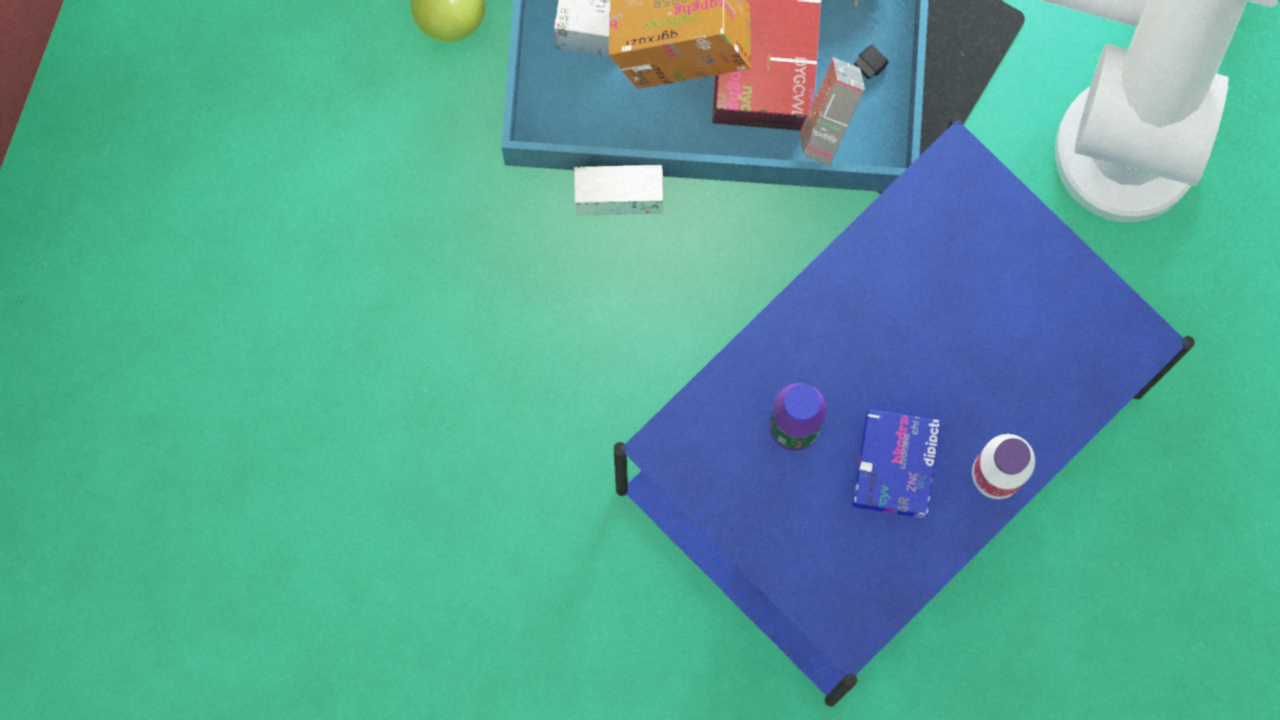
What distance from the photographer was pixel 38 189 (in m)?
3.04

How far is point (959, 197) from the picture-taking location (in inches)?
107.99

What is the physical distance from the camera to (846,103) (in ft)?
9.52

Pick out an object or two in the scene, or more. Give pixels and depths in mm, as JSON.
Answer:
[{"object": "box", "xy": [618, 190], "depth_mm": 2972}]

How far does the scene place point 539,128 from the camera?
9.972 feet

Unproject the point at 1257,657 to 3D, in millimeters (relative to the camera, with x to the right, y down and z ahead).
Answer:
(591, 285, 2956)

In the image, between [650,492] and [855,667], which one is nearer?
[855,667]

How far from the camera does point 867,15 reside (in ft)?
10.04

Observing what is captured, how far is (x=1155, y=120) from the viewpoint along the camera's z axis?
283.7 centimetres

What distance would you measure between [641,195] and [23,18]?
614 mm

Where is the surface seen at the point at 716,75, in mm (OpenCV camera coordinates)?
(75, -278, 3021)

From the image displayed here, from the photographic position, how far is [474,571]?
2.97 metres

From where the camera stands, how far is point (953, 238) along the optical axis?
2737 millimetres

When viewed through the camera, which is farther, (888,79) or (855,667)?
(888,79)

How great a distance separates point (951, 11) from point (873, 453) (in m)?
0.59

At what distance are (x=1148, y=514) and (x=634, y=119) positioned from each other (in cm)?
63.1

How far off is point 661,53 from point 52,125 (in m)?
0.61
